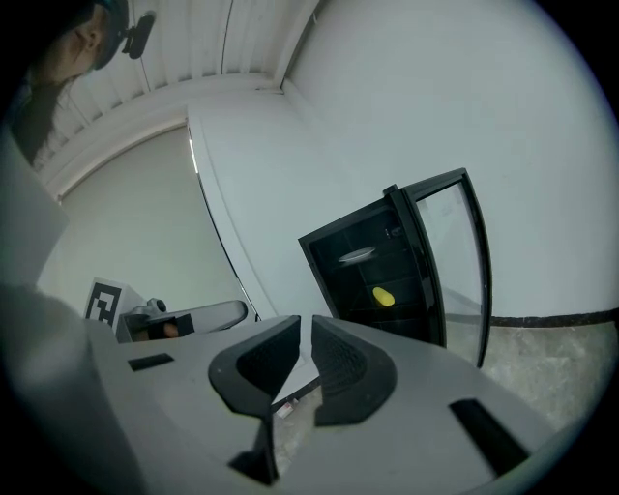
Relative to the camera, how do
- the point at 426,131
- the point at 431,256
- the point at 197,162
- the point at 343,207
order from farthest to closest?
1. the point at 343,207
2. the point at 197,162
3. the point at 426,131
4. the point at 431,256

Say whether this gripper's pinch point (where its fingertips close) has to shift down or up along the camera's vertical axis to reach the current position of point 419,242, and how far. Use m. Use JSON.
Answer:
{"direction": "up", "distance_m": 0.061}

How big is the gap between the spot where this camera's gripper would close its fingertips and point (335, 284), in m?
0.51

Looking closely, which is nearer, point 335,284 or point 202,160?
point 335,284

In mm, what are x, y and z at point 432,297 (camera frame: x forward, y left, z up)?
(307, -324, -137)

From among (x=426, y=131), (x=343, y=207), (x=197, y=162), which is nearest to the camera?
(x=426, y=131)

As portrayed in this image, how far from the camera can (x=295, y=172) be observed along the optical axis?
3.423 ft

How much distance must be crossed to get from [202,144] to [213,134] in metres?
0.12

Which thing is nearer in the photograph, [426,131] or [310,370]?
[426,131]

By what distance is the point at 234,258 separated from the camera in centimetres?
80.1

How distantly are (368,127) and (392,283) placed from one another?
99.4 centimetres

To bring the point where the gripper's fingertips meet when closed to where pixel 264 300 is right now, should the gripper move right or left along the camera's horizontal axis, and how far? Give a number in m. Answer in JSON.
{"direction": "left", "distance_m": 0.268}

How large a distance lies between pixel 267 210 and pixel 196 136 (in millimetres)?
835

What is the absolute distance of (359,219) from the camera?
1.348 ft

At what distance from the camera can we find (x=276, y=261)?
0.90 metres

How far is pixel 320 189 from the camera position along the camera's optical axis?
1101 millimetres

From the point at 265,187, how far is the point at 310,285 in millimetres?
738

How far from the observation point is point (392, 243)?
0.45 m

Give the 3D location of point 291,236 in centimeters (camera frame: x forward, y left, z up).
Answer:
(95.9, 12.2, 6.1)

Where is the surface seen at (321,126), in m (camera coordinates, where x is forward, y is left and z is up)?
(1.039, -0.098, 1.017)

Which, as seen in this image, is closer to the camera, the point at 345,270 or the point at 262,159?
the point at 345,270

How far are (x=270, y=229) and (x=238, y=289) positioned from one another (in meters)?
0.50

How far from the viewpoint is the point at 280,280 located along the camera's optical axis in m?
0.89

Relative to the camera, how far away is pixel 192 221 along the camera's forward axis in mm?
905

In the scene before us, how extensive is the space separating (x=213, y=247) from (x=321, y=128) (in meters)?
1.29

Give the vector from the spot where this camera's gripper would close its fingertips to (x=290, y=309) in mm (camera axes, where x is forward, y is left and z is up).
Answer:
(776, 117, -357)

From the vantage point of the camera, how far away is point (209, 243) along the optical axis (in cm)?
94.0
